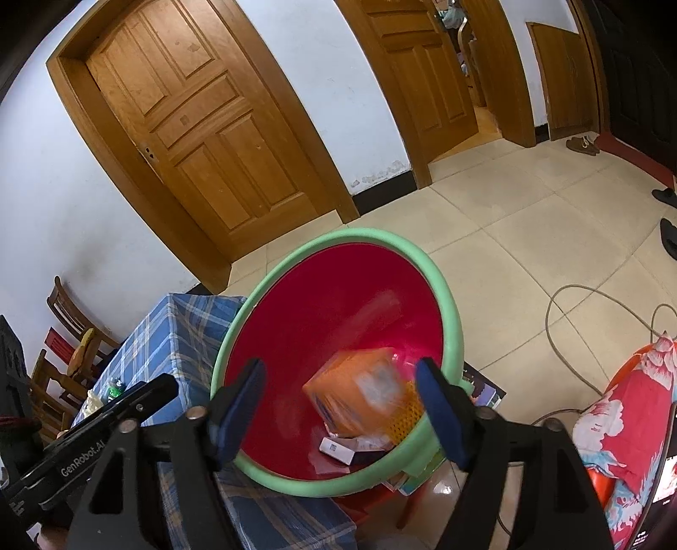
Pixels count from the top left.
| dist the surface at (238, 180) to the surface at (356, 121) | 71.8 centimetres. |
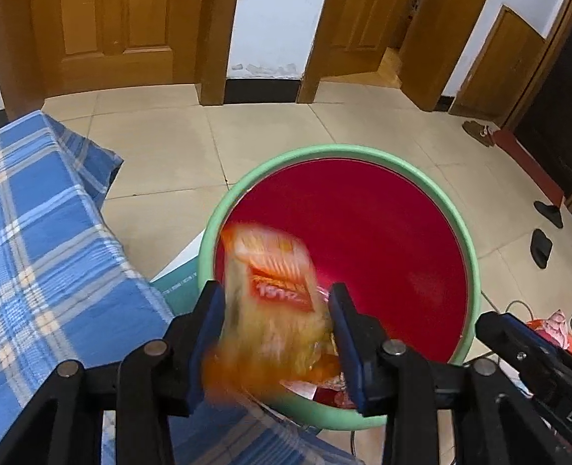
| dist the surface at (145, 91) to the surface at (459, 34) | 171.5 centimetres. |
